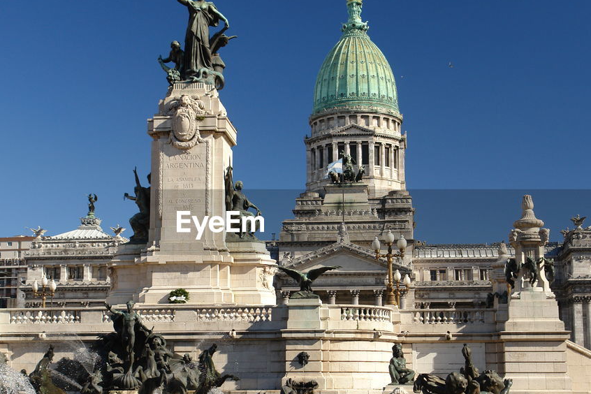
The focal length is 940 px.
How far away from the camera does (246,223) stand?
4025 cm

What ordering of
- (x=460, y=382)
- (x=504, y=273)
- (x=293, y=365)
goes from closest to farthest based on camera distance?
(x=460, y=382), (x=293, y=365), (x=504, y=273)

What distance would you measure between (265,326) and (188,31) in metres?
15.4

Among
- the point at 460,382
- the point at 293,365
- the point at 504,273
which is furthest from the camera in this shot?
the point at 504,273

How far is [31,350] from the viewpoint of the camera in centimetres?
3507

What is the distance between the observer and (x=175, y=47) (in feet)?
140

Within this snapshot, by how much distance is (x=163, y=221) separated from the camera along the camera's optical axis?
1552 inches

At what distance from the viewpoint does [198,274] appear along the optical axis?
38248 mm

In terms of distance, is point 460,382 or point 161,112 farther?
point 161,112

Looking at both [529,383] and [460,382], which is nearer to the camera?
[460,382]

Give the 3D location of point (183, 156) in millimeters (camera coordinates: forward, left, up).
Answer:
(40091, 4790, 1714)

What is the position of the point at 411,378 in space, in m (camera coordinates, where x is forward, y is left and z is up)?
(29.29, -3.62, -5.71)

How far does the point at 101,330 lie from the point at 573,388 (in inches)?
718

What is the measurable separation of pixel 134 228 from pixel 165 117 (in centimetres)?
511

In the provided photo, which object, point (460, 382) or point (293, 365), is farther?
point (293, 365)

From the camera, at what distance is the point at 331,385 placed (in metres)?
33.1

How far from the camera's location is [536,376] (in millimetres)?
35332

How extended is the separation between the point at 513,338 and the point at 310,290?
7996 mm

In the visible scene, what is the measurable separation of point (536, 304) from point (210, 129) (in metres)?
15.3

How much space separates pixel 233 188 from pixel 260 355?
8.97 meters

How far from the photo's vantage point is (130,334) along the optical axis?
30.7 metres

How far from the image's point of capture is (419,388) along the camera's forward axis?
59.5 ft

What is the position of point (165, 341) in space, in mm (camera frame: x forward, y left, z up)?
(32473, 4532, -5041)
